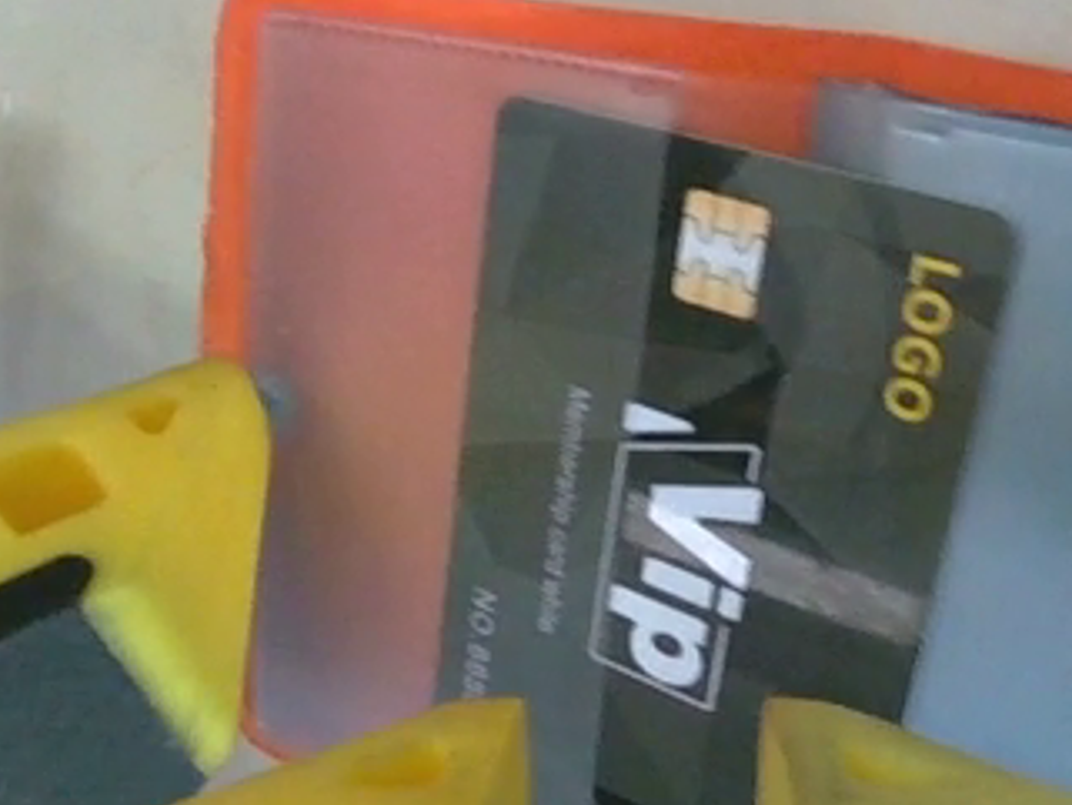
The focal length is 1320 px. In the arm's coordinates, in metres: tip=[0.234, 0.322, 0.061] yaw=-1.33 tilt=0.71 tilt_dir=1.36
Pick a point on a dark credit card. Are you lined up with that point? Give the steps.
Dark credit card: pixel (733, 459)
Spot straight below the gripper: (908, 580)
Offset right in the picture ≈ -0.020 m
Offset up in the picture ≈ 0.008 m
Picture right, in the arm's axes = (cos(yaw), sin(yaw)) = (cos(-1.33), sin(-1.33)) = (0.238, -0.971)
Picture up, in the arm's axes = (-sin(yaw), cos(yaw)) = (0.971, 0.238)
Move = offset right × picture right + offset up × picture up = -0.020 × (0.238, -0.971) + 0.008 × (0.971, 0.238) = (0.003, 0.021) m
New position = tip + move = (0.234, 0.322) + (0.003, 0.021) = (0.237, 0.343) m
Distance to move = √(0.003² + 0.021²) = 0.021 m
Lined up (within 0.02 m)? 0.021 ≥ 0.02, so no
